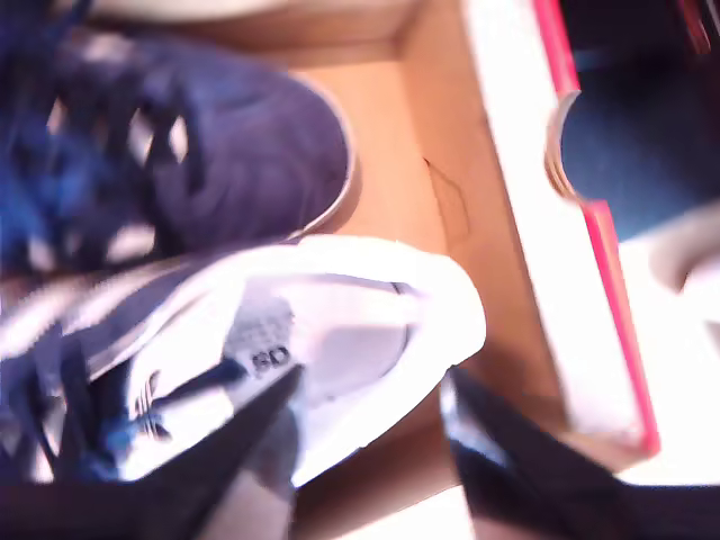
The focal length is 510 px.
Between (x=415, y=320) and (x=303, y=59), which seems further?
(x=303, y=59)

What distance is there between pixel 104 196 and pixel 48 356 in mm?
51

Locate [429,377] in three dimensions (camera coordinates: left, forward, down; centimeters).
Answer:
(-2.1, 16.9, 3.5)

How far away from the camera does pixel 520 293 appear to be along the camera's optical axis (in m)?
0.216

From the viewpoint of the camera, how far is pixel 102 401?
0.140m

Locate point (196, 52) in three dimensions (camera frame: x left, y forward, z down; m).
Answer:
(0.067, 0.203, -0.086)

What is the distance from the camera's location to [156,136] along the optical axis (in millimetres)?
177

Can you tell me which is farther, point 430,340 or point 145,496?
point 430,340

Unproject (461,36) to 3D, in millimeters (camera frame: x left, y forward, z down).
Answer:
(-40, 214, -98)

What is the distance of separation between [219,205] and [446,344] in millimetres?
96

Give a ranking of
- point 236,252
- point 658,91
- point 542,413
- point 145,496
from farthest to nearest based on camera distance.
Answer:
point 658,91
point 542,413
point 236,252
point 145,496

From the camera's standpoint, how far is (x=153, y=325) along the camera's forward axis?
0.146 metres

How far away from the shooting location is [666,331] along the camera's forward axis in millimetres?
319

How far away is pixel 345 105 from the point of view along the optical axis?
265 millimetres

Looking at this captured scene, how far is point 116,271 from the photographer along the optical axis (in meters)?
0.179

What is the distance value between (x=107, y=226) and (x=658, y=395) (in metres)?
0.311

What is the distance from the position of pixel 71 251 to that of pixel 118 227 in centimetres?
1.6

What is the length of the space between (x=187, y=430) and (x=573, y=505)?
0.109 m

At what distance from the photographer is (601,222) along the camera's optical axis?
16.7 cm

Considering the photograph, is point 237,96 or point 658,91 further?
point 658,91

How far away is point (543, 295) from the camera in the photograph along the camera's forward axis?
0.198 meters

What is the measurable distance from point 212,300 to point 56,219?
0.053 m

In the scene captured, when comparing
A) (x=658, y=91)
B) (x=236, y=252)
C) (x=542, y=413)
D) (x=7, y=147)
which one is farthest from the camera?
(x=658, y=91)
